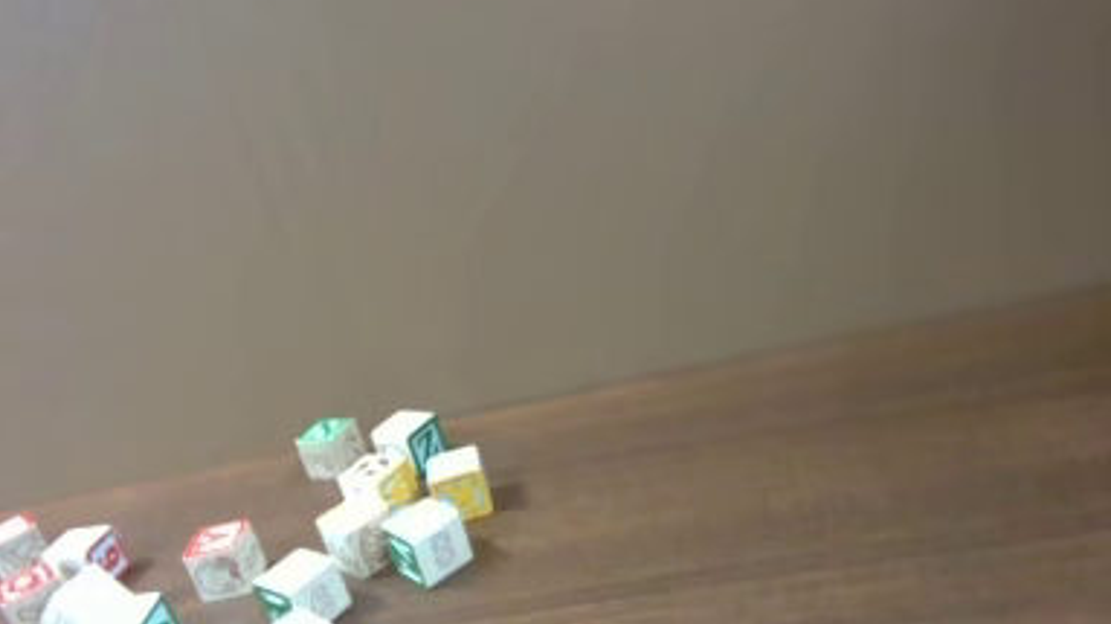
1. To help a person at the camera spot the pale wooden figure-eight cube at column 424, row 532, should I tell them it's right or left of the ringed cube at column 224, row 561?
right
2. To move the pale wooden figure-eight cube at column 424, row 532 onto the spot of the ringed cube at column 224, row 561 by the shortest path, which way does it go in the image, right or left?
left
